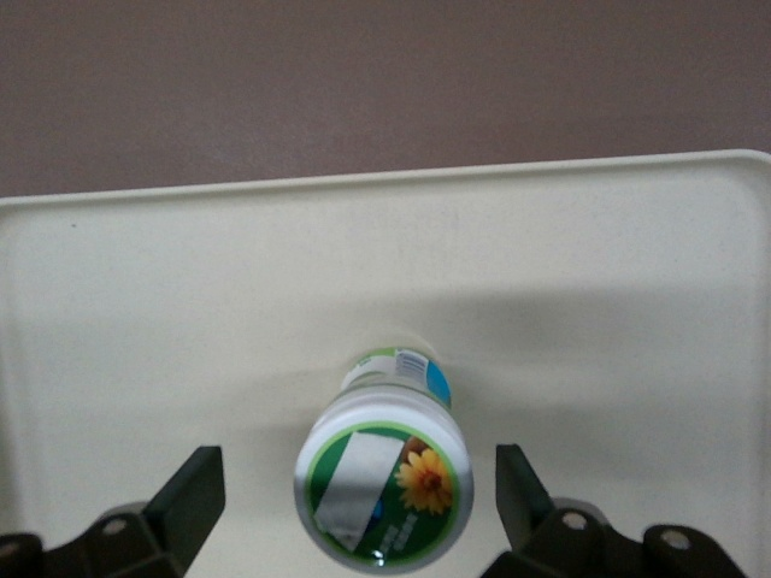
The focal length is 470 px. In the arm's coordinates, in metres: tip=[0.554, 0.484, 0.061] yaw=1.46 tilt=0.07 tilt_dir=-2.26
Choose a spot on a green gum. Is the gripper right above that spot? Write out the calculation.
Green gum: pixel (383, 488)
Where the gripper would land: (362, 449)
Offset right in the picture: about 0.009 m
Offset up in the picture: about -0.005 m
Picture right, in the arm's axes = (cos(yaw), sin(yaw)) = (cos(1.46), sin(1.46)) = (0.111, 0.994)
Picture up, in the arm's axes = (-sin(yaw), cos(yaw)) = (-0.994, 0.111)
Move = offset right * picture right + offset up * picture up = 0.009 * (0.111, 0.994) + (-0.005) * (-0.994, 0.111) = (0.006, 0.008) m
Target = tip + move = (0.554, 0.484) + (0.006, 0.008) = (0.560, 0.492) m
Length of the move = sqrt(0.006^2 + 0.008^2) = 0.010 m
Lined up (within 0.02 m)? 0.010 < 0.02, so yes
